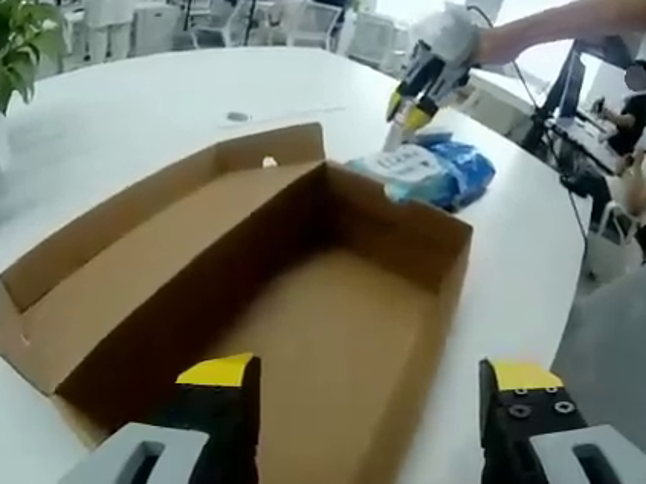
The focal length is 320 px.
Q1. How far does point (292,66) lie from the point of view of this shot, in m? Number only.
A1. 0.865

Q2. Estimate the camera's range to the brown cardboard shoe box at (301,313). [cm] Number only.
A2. 27.7

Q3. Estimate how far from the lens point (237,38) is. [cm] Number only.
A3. 250.5

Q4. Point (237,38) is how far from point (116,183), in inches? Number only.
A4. 112.5

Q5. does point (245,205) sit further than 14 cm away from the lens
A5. Yes

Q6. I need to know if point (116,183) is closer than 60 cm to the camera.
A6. Yes

